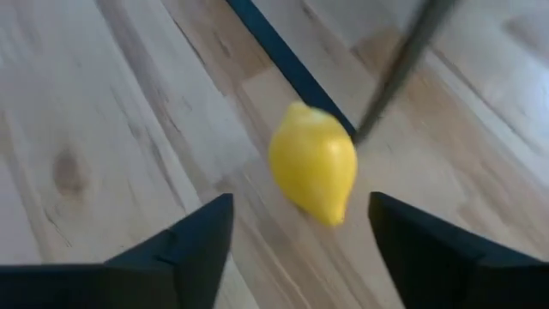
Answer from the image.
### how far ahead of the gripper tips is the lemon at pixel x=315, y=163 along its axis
2.0 centimetres

